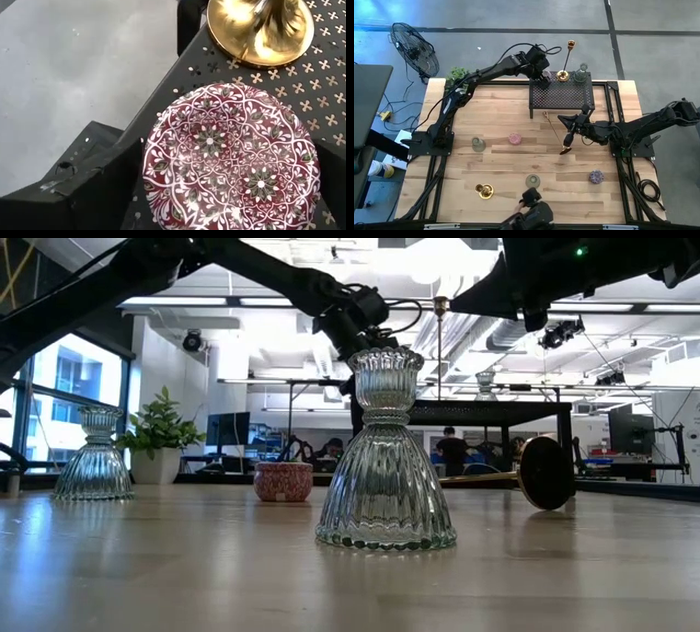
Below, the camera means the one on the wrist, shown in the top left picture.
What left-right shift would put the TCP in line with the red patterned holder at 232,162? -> 1 millimetre to the right
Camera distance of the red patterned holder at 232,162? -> 95 millimetres
